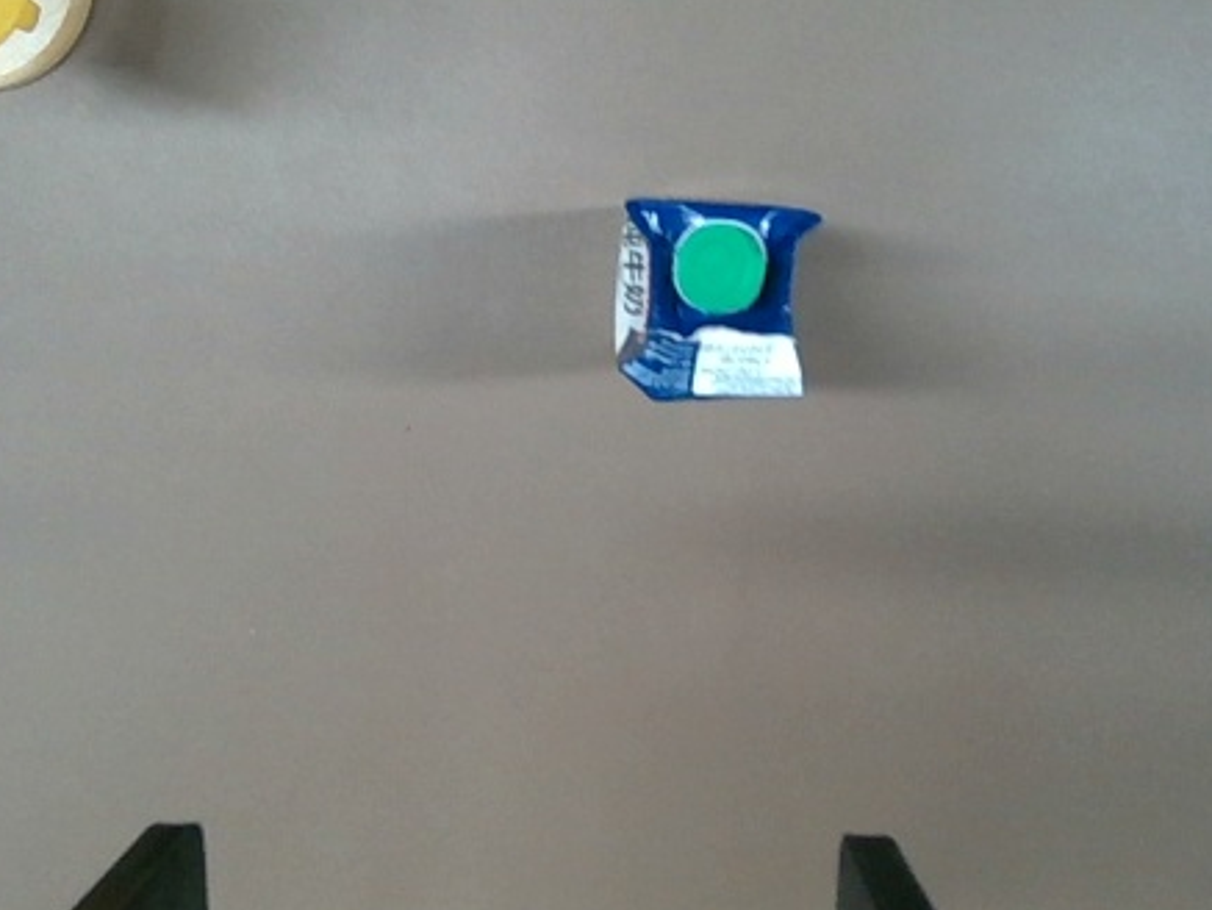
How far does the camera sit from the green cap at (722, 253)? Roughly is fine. 15 inches.
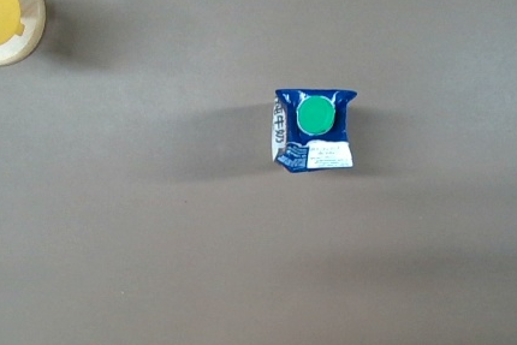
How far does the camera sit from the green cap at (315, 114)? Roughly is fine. 15 inches.
